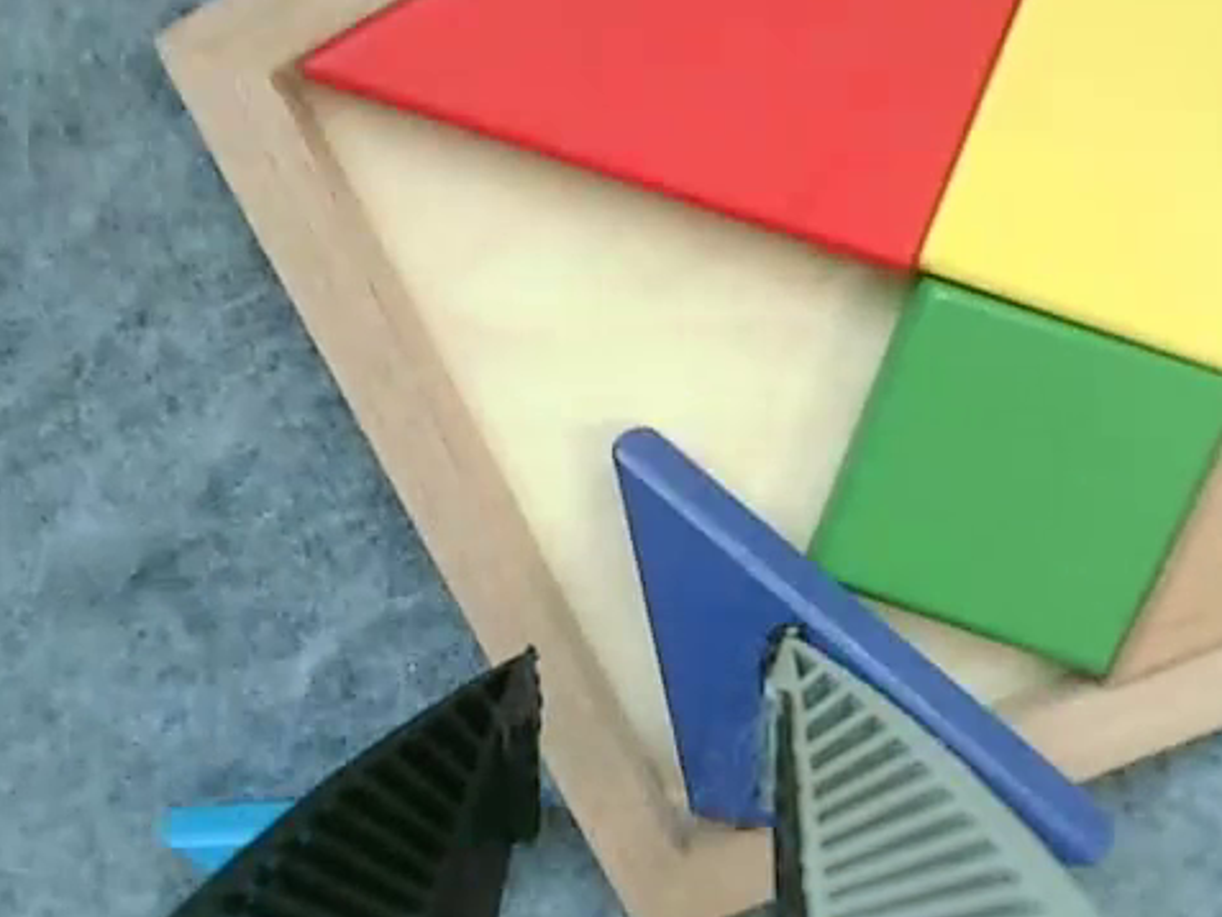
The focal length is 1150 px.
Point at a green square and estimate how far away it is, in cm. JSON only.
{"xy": [1026, 470], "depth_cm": 12.4}
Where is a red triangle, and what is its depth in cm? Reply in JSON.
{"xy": [731, 34], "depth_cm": 11.7}
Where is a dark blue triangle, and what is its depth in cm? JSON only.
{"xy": [705, 585], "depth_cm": 13.0}
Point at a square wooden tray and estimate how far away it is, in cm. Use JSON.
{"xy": [311, 239], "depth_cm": 12.7}
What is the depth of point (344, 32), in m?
0.121
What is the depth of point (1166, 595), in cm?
12.6
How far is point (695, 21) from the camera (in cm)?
11.7
